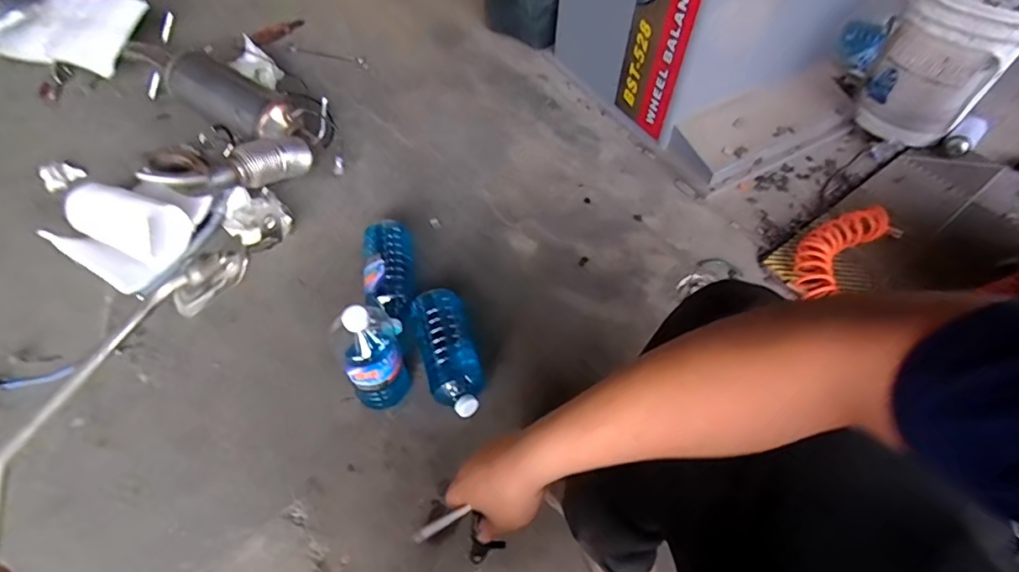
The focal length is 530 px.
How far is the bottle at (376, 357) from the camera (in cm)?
86.2
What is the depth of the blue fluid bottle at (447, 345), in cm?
94.6
